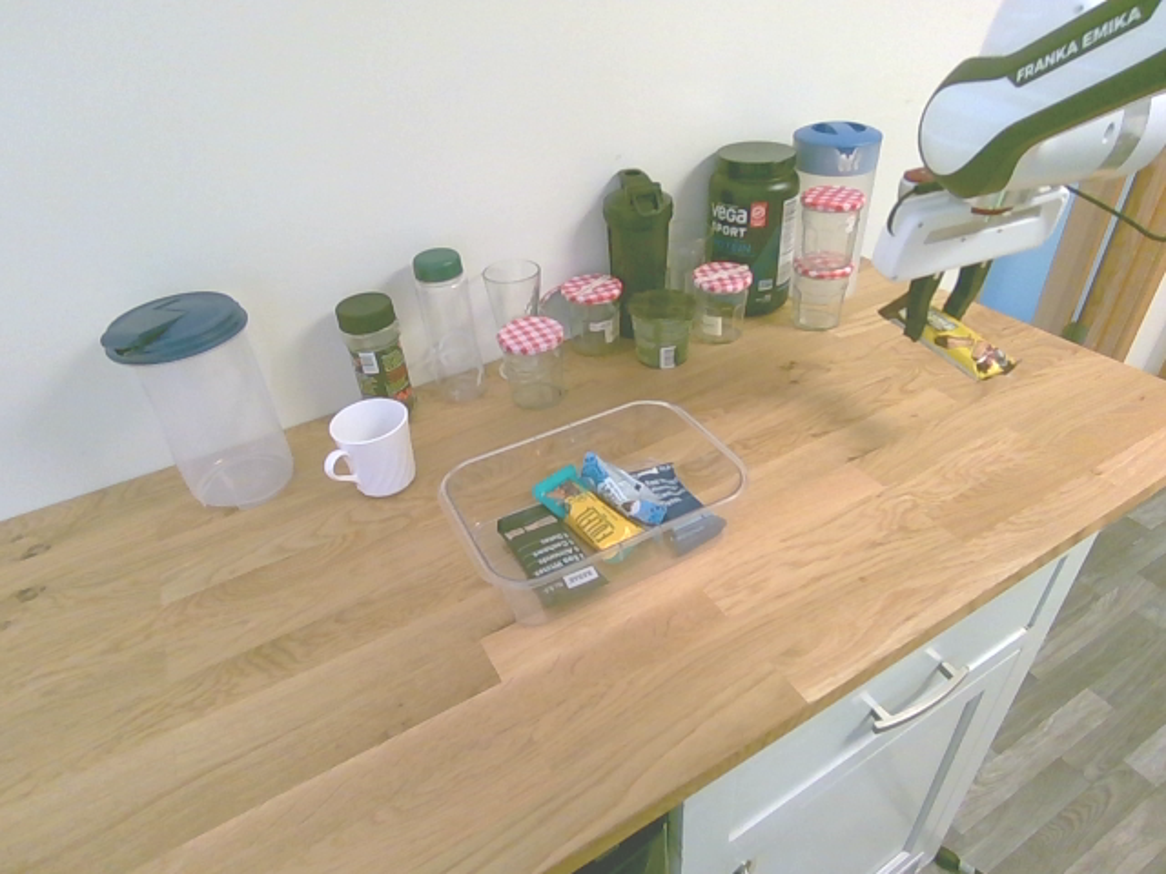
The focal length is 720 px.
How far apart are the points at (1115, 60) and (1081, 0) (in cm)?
17.4
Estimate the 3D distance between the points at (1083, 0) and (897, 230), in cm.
20.7
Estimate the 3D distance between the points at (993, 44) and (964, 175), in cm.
15.0
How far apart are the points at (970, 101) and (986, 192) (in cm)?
6.9
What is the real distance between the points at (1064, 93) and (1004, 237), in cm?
29.3
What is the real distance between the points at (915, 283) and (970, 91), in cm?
26.5
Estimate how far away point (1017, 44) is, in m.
0.573
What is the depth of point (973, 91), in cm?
51.0
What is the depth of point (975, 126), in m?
0.511
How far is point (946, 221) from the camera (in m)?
0.674
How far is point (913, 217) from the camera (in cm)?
66.2
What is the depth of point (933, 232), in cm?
68.2
